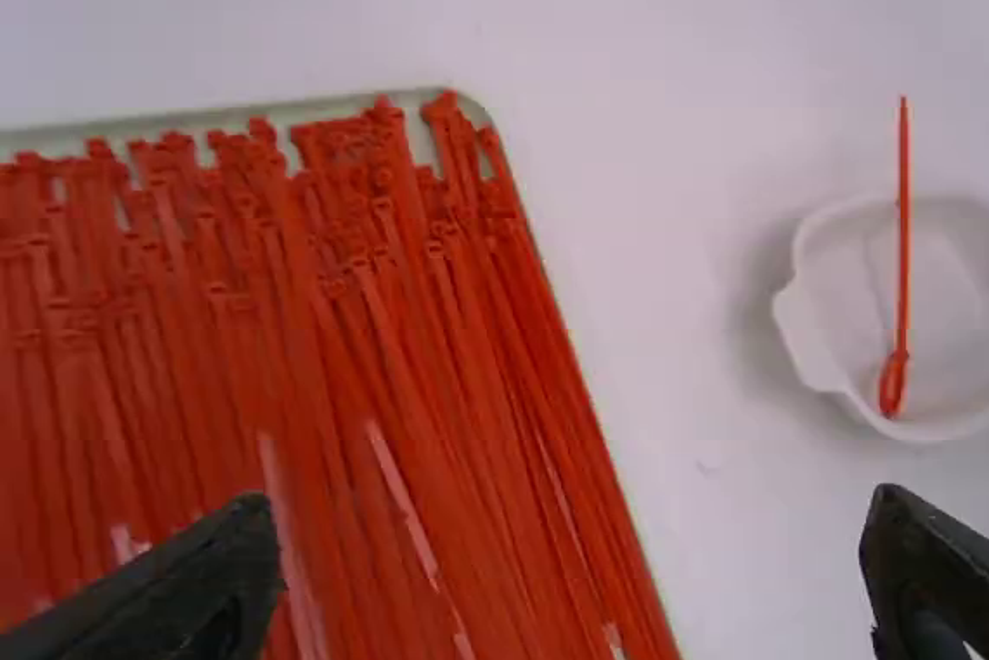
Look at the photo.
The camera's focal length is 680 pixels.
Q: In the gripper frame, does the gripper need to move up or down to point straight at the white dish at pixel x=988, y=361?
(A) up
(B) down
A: (B) down
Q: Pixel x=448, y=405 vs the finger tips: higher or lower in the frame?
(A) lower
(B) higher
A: (B) higher
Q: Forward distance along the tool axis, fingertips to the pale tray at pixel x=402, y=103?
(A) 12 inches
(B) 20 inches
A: (A) 12 inches
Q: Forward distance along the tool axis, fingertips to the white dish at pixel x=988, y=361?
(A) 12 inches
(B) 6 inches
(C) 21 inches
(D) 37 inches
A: (A) 12 inches
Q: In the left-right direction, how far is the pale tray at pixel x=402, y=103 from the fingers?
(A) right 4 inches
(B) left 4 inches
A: (B) left 4 inches
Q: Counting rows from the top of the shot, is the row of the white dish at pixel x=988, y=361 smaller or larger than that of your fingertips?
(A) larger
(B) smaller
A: (B) smaller
